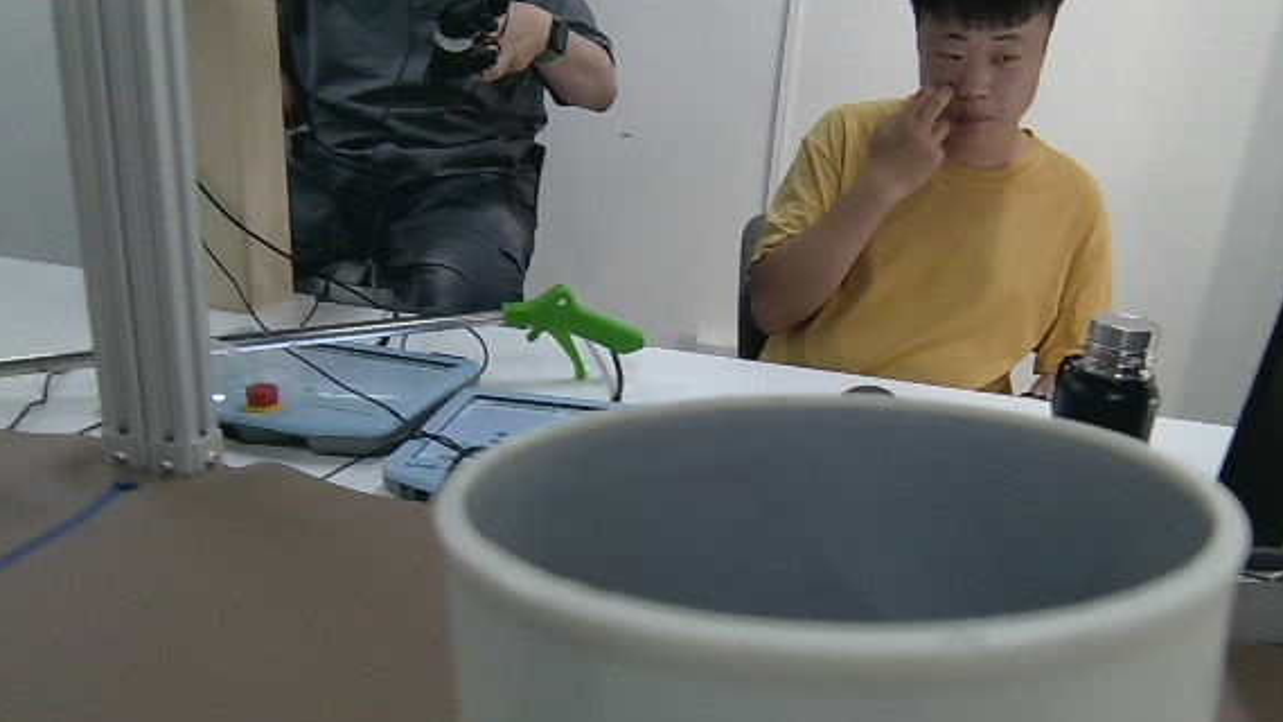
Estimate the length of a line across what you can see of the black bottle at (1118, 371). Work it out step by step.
True size ≈ 5.9 cm
Opposite edges: (1069, 358), (1153, 381)
Size in pixels = √((1153 − 1069)² + (381 − 358)²) = 87 px
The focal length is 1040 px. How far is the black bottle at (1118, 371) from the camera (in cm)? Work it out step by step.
Depth = focal length × true size / size in pixels = 1040 × 5.9 / 87 = 70.5 cm
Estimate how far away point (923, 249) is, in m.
1.49
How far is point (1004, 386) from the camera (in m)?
1.55
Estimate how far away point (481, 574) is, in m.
0.08
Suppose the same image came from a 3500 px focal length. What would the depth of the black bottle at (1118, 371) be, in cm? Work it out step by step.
Depth = focal length × true size / size in pixels = 3500 × 5.9 / 87 = 237.4 cm
